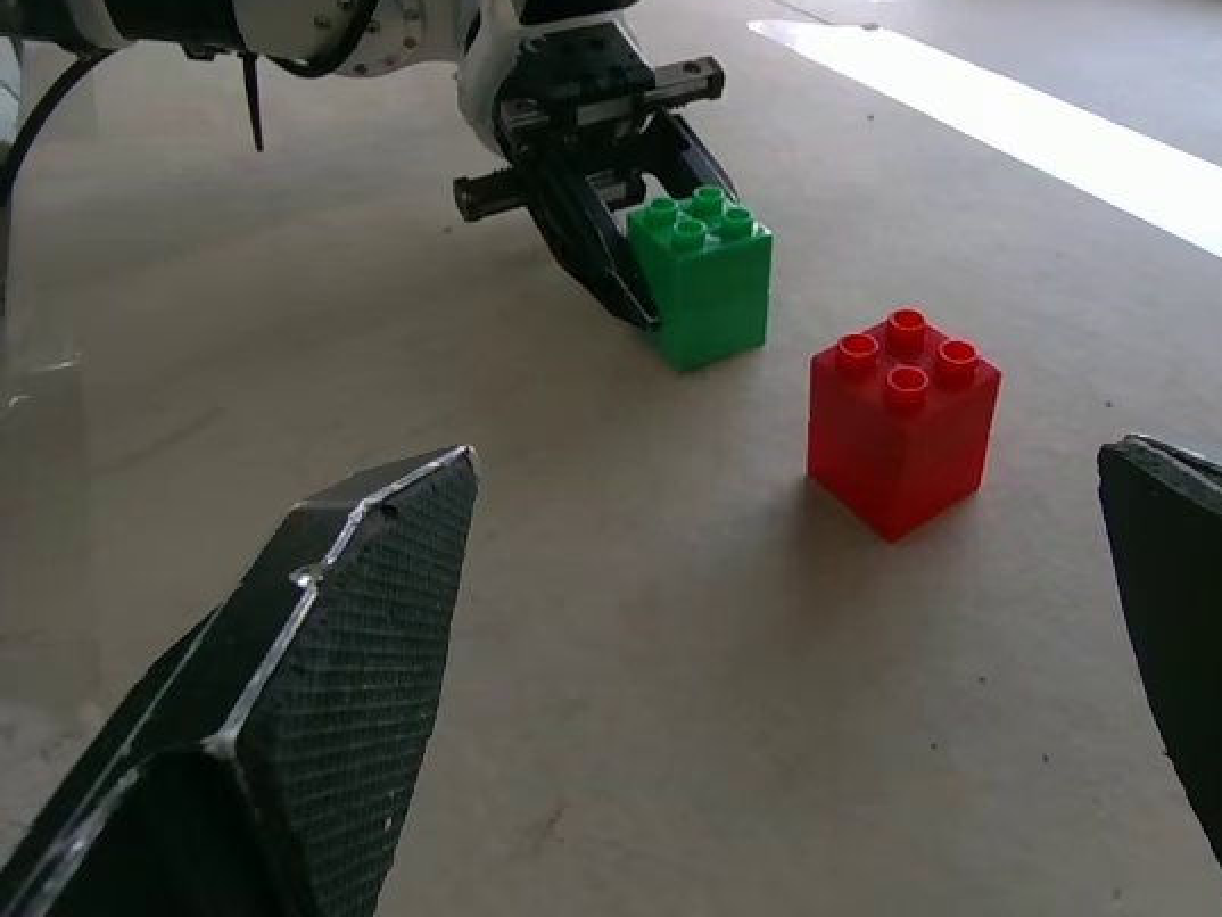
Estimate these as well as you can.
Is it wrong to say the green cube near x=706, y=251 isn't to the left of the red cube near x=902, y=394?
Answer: yes
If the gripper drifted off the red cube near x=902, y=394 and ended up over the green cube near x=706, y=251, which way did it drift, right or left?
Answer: left
